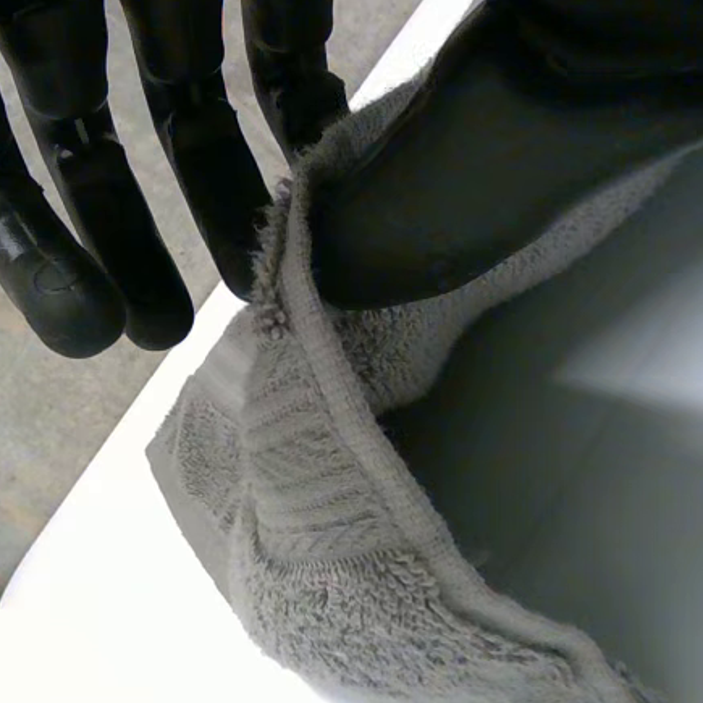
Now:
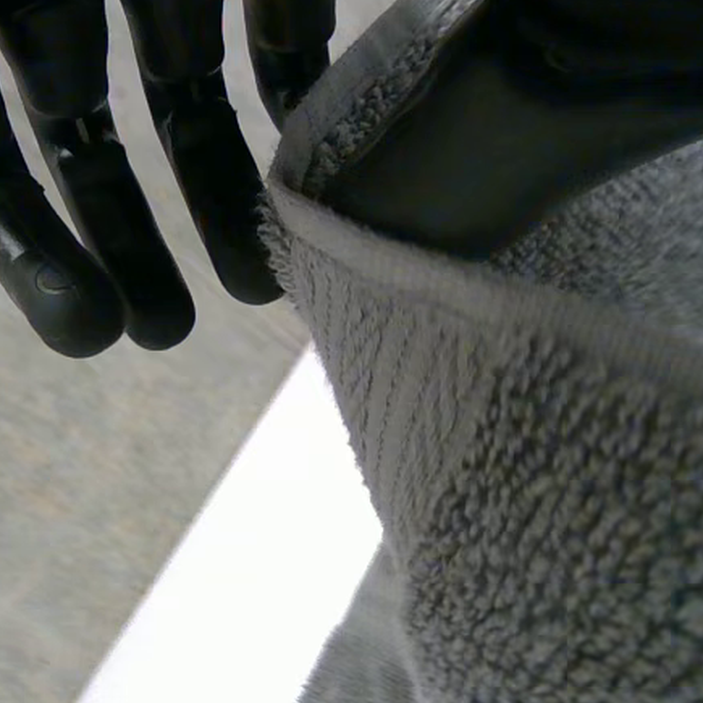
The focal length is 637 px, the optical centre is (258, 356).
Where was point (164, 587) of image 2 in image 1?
[137, 409]
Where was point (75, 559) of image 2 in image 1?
[45, 379]
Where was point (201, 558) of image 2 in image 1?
[174, 377]
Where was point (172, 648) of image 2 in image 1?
[137, 461]
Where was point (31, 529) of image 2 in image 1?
out of view
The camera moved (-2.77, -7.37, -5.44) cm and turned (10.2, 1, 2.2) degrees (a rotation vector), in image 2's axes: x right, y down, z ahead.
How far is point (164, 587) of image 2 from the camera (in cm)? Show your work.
In image 1: (137, 409)
Lens distortion: small
Without the rotation = (137, 409) rotated by (-10.2, -1, -2.2) degrees = (126, 532)
Shift in y = 532 - 587 = -55 px
Pixels from centre = 532 - 356 = 176 px
Depth = (focal length * move down - pixels from centre * move ahead) / shift = (637 * (-7.37) - 176 * (-5.44)) / (-55) = (-4694.69 - (-957.44)) / (-55) = -3737.25 / (-55) = 68.0 cm
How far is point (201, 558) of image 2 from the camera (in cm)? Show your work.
In image 1: (174, 377)
Lens distortion: small
Without the rotation = (174, 377) rotated by (-10.2, -1, -2.2) degrees = (164, 496)
Shift in y = 496 - 558 = -62 px
Pixels from centre = 496 - 356 = 140 px
Depth = (focal length * move down - pixels from centre * move ahead) / shift = (637 * (-7.37) - 140 * (-5.44)) / (-62) = (-4694.69 - (-761.6)) / (-62) = -3933.09 / (-62) = 63.4 cm
